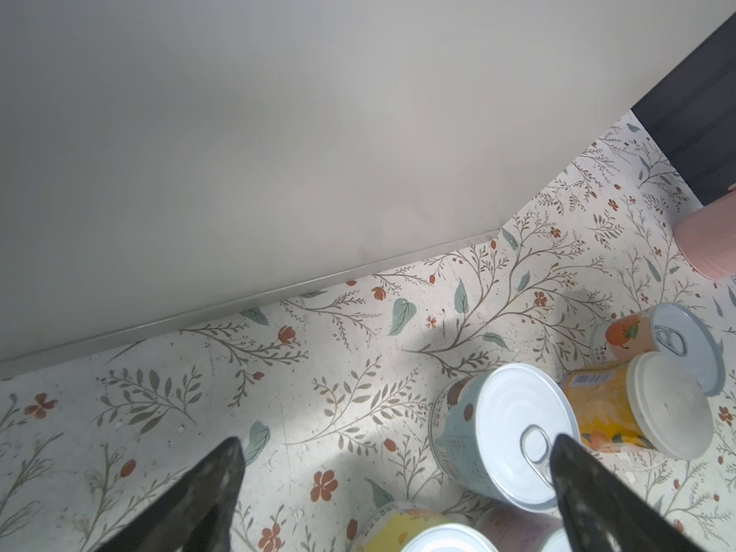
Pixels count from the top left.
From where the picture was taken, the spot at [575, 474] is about 7.7cm away.
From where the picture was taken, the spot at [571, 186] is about 37.6cm away.
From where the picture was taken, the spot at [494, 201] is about 22.0cm away.
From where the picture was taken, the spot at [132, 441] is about 18.7cm away.
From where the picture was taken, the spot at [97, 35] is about 6.7cm away.
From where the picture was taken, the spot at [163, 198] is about 11.1cm away.
